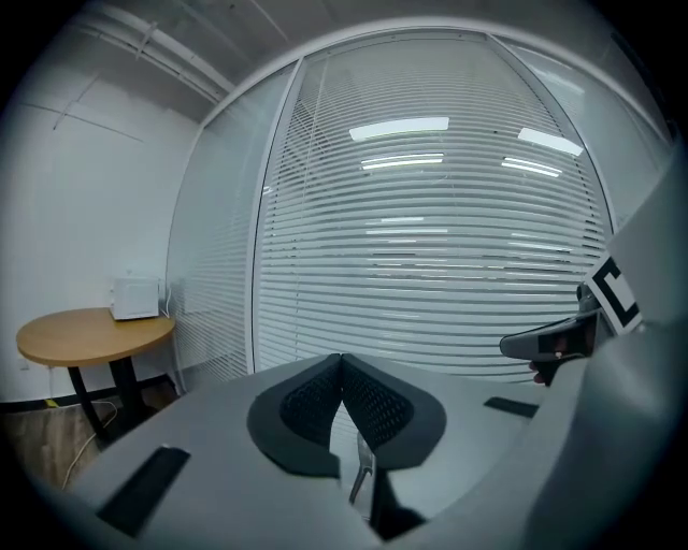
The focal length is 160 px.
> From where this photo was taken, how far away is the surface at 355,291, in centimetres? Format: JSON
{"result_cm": 34.6}
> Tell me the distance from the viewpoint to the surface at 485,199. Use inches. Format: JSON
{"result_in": 10.1}
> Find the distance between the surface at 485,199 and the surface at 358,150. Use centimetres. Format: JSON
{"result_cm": 32.3}
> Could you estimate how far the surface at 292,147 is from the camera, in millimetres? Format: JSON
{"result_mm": 438}
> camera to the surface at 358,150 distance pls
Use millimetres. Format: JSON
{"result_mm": 360}
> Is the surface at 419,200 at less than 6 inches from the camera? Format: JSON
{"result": false}
